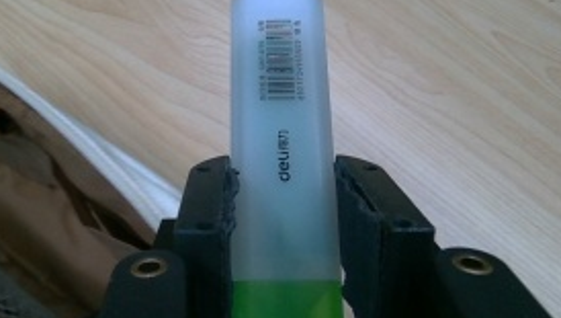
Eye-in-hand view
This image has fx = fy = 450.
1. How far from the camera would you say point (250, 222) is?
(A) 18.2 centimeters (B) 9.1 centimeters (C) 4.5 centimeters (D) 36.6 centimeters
B
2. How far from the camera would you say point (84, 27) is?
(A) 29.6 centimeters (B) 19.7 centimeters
A
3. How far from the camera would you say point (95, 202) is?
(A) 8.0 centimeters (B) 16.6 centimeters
B
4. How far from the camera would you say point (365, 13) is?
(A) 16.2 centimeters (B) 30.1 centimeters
B
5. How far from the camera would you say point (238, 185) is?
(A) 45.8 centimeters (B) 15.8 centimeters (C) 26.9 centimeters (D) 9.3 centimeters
D
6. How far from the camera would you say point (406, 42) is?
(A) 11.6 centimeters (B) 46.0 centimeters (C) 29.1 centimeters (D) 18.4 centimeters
C
